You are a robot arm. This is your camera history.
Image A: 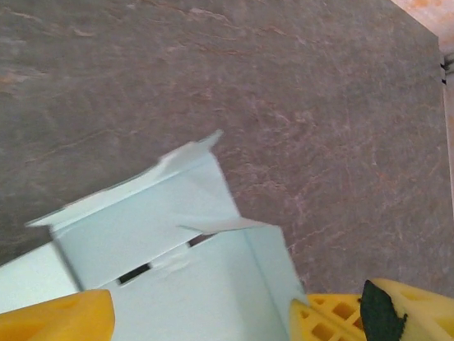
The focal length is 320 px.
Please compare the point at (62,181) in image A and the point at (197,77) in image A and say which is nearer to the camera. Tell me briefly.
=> The point at (62,181) in image A is closer to the camera.
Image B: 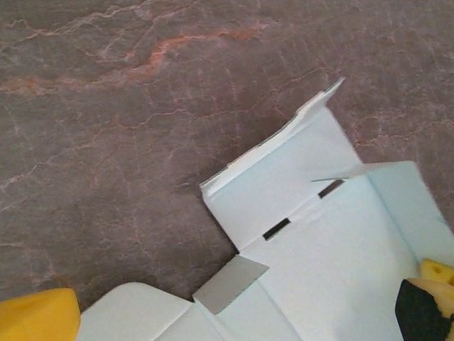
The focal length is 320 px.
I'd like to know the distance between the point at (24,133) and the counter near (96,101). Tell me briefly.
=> Close to 4.1 centimeters.
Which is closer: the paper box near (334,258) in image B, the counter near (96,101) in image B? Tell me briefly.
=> The closer one is the counter.
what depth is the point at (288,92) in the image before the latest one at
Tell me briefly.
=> 31.3 centimeters or so.
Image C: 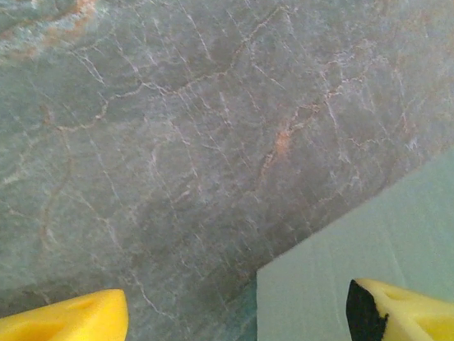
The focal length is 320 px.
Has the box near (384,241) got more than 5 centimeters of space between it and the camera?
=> yes
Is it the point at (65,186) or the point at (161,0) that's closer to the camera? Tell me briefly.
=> Going with the point at (65,186).
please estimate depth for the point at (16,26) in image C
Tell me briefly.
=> Roughly 10.2 centimeters from the viewpoint.
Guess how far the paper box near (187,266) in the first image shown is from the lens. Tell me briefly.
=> The camera is 20.4 centimeters from the paper box near (187,266) in the first image shown.
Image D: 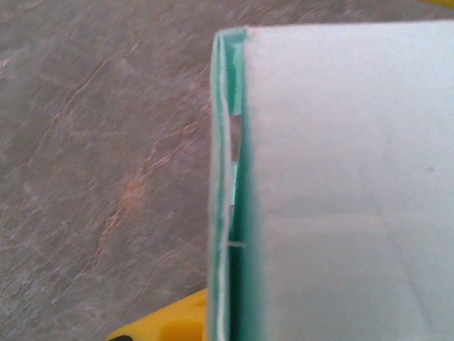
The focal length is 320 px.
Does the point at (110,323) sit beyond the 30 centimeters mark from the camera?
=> no
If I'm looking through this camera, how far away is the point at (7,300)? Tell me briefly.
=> Approximately 12.3 centimeters.
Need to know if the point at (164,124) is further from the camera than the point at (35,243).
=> yes
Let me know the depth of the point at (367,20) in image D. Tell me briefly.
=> It's roughly 24.1 centimeters from the lens.
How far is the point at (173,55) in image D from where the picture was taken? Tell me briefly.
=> Approximately 19.5 centimeters.
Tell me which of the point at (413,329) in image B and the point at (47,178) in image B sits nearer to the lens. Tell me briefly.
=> the point at (413,329) in image B
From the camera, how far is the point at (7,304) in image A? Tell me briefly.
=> Somewhere near 15.1 centimeters.
